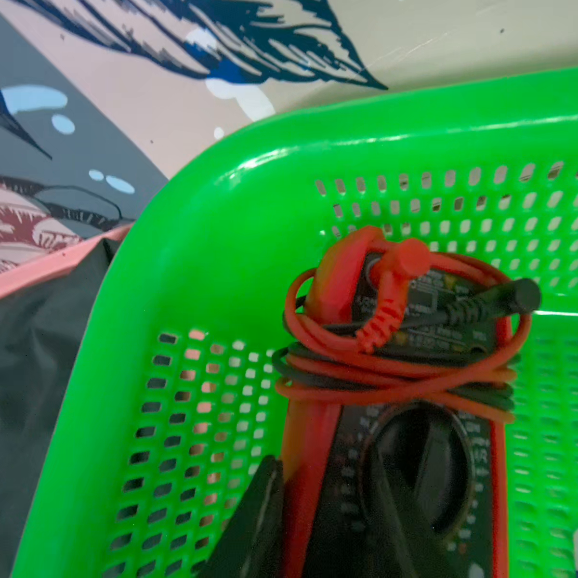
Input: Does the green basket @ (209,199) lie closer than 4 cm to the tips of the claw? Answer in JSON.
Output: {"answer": false}
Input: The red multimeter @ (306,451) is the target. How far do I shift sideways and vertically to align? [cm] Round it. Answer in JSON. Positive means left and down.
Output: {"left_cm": 0, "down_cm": -2}
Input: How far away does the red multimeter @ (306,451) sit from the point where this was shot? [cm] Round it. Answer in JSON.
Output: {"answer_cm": 8}
